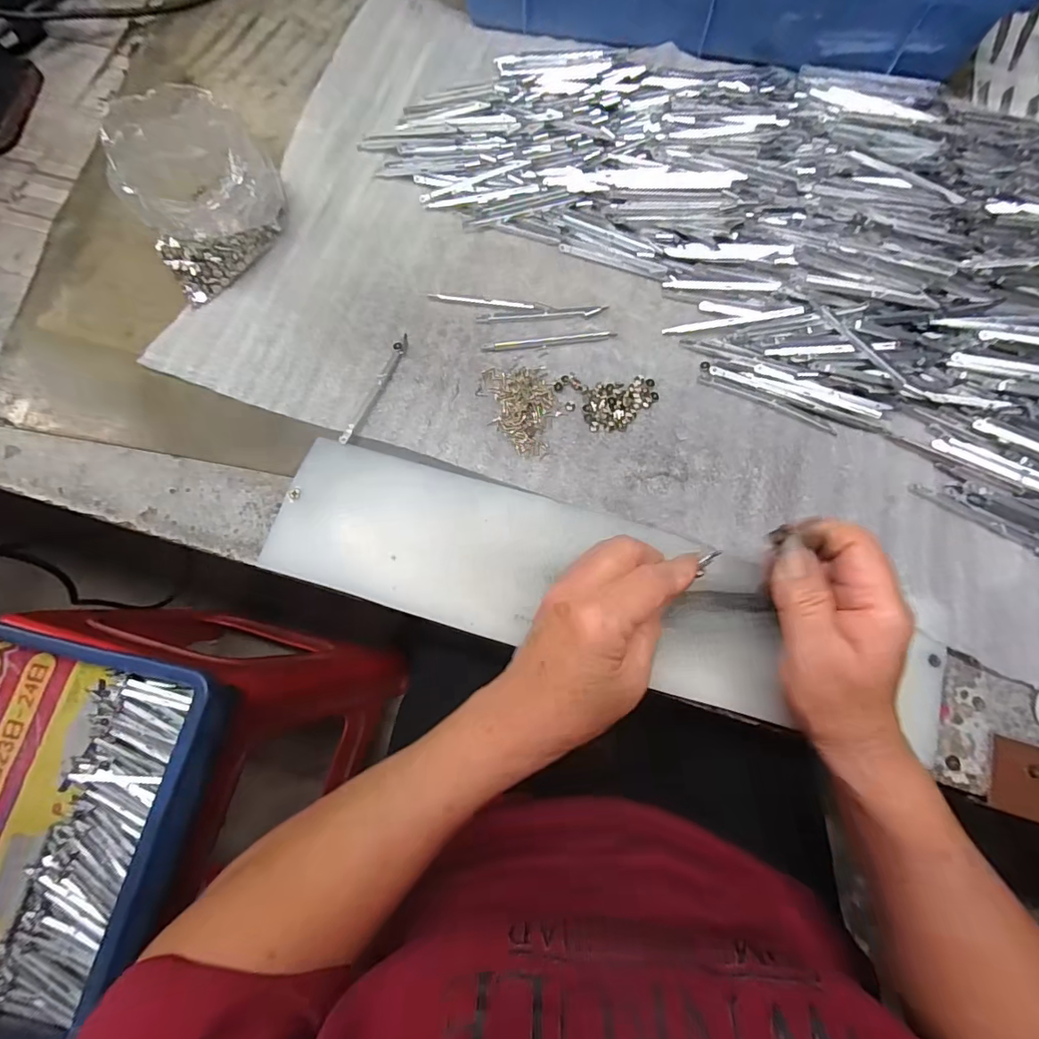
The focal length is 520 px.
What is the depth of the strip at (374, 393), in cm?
35.7
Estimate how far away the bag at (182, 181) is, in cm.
36.5
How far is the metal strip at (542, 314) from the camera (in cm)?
37.1
